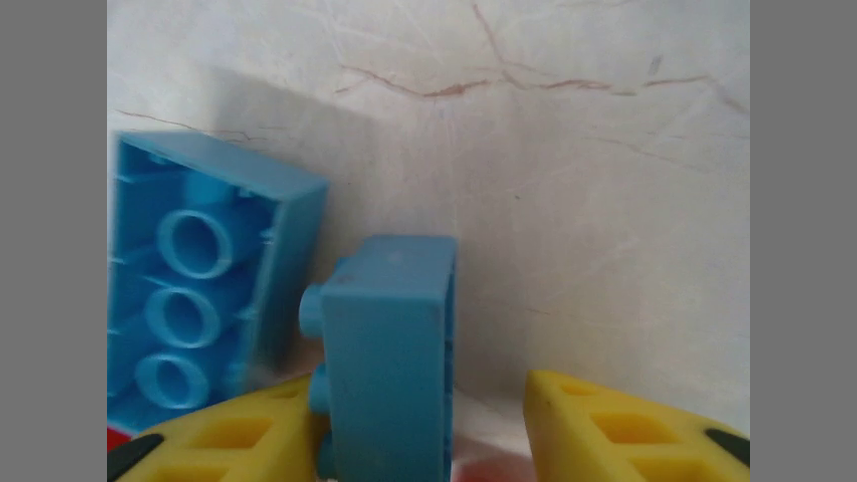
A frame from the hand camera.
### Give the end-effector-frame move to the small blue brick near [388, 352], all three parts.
left: 0.3 inches, up: 1.2 inches, back: 0.8 inches

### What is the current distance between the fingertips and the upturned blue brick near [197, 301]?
about 2.1 inches

